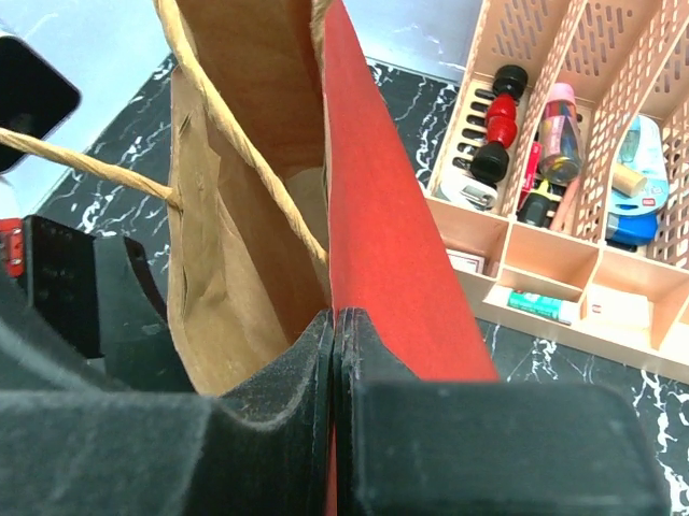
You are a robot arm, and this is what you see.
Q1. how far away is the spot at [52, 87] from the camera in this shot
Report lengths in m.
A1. 0.161 m

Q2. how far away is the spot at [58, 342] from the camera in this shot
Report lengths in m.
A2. 0.117 m

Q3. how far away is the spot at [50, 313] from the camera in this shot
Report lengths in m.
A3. 0.160 m

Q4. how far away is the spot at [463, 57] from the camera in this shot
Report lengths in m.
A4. 0.599 m

